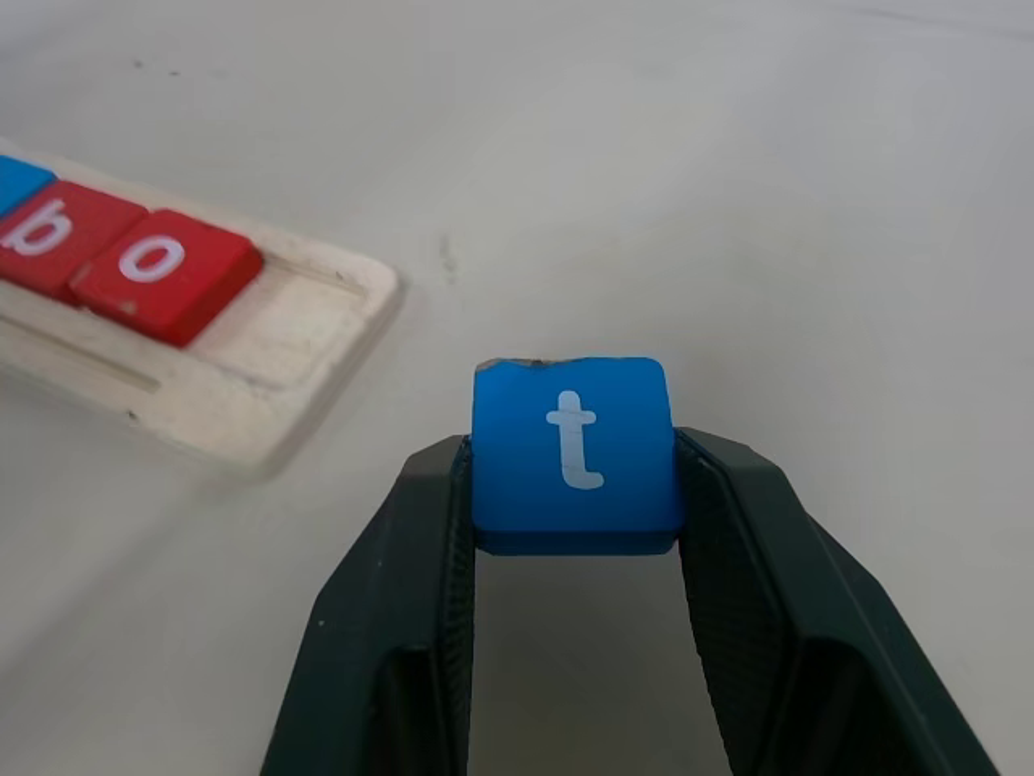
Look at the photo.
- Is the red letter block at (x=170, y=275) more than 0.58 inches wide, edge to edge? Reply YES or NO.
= YES.
